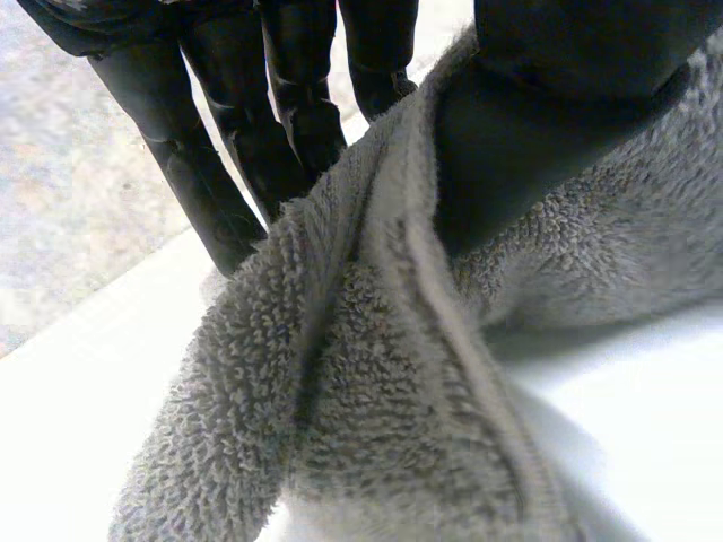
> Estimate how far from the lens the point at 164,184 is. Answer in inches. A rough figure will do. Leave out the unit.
26
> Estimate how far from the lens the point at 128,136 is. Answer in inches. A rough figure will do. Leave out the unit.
24
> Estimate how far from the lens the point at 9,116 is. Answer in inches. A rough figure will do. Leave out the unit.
22
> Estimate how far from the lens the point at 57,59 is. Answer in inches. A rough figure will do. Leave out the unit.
22
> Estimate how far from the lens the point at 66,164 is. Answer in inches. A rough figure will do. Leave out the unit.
23
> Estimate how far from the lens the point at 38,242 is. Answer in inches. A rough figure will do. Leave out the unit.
24
